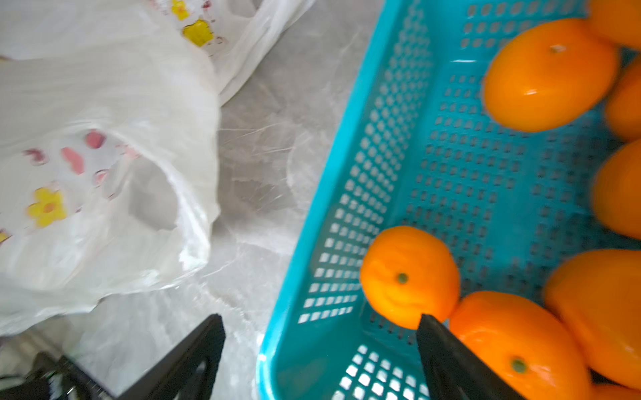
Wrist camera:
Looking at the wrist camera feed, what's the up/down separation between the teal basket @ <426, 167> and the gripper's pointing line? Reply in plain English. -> Offset is 1.4 cm up.
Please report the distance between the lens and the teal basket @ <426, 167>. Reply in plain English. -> About 22.6 cm from the camera.
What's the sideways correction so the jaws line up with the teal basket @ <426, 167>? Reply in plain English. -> 10.5 cm to the right, more or less.
